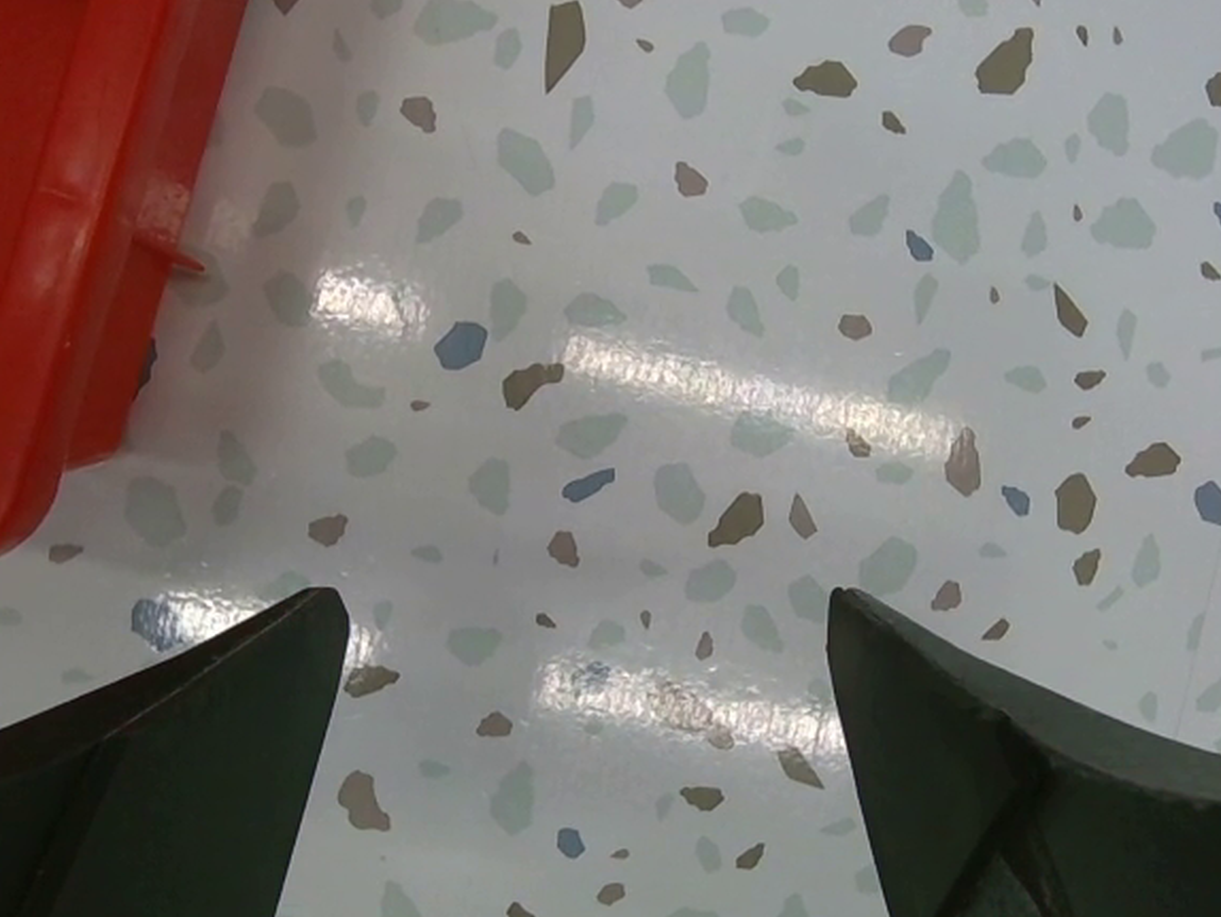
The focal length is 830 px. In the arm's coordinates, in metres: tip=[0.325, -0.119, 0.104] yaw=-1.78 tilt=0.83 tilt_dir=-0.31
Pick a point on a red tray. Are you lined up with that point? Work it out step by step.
Red tray: at (77, 81)
Going straight down, the gripper lands at: (560, 548)
Offset right in the picture ≈ -0.091 m
Offset up in the picture ≈ 0.094 m
Picture right, in the arm's axes = (cos(yaw), sin(yaw)) = (cos(-1.78), sin(-1.78)) = (-0.208, -0.978)
Picture up, in the arm's axes = (-sin(yaw), cos(yaw)) = (0.978, -0.208)
Move = offset right × picture right + offset up × picture up = -0.091 × (-0.208, -0.978) + 0.094 × (0.978, -0.208) = (0.111, 0.069) m
Target = tip + move = (0.325, -0.119) + (0.111, 0.069) = (0.436, -0.050) m
Length of the move = √(0.111² + 0.069²) = 0.131 m
Lined up (within 0.02 m)? 0.131 ≥ 0.02, so no
